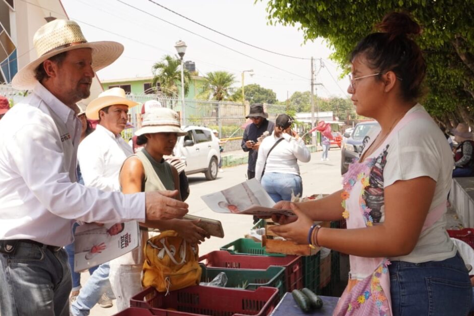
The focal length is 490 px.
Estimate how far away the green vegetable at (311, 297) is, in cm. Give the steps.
Edges: (306, 287), (319, 309)
Real size: about 13.1 cm
Size in the image = sqrt((319 - 306)^2 + (309 - 287)^2) = 26 px
Distance from the camera = focal length * real size / size in the image = 490 * 13.1 / 26 = 246.9 cm
